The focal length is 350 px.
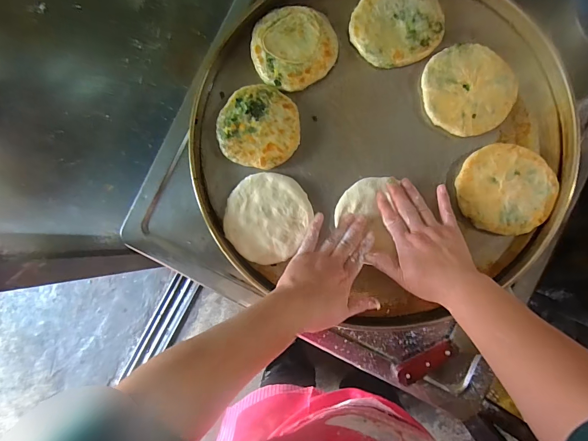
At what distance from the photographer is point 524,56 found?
502mm

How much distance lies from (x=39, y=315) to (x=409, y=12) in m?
1.494

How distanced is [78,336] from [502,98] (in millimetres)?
1464

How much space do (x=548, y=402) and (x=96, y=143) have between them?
0.617 metres

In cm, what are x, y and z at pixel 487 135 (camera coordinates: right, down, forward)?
(27.4, -12.0, 49.6)

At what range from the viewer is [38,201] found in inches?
19.32

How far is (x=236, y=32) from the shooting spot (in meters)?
0.519

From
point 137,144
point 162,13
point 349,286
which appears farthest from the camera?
point 137,144

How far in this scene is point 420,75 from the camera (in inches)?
19.91

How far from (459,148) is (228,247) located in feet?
1.178

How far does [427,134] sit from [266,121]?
0.234 metres

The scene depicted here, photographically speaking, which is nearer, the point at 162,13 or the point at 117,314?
the point at 162,13

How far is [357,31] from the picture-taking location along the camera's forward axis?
509mm

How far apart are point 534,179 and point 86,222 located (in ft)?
2.282

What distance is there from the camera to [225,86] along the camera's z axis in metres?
0.537

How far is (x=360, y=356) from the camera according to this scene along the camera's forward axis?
0.527 m

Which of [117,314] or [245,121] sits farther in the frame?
[117,314]

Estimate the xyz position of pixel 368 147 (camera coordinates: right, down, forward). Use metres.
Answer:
(0.111, -0.109, 0.523)

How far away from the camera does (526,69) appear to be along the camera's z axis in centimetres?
50.7

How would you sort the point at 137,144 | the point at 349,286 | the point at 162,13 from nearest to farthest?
the point at 349,286 < the point at 162,13 < the point at 137,144

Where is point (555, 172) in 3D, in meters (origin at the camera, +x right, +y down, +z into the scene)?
(0.366, -0.067, 0.490)

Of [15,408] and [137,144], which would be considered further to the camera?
[15,408]

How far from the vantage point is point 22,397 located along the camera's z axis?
1242 millimetres
